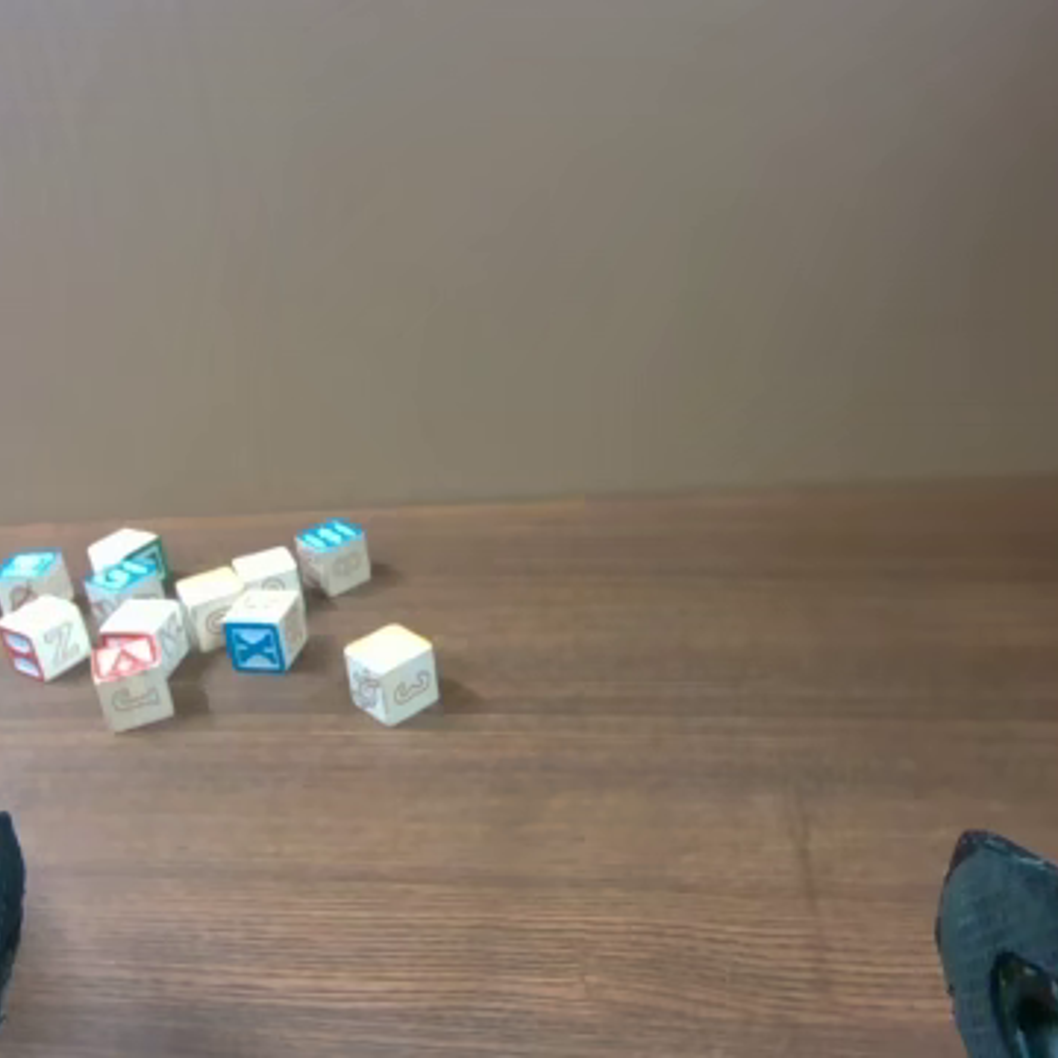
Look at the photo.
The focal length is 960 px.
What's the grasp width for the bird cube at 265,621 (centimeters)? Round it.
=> The bird cube at 265,621: about 4 cm.
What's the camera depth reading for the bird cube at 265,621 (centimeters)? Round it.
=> Approximately 46 cm.
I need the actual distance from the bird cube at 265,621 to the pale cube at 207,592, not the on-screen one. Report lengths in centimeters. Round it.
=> The distance is about 5 cm.
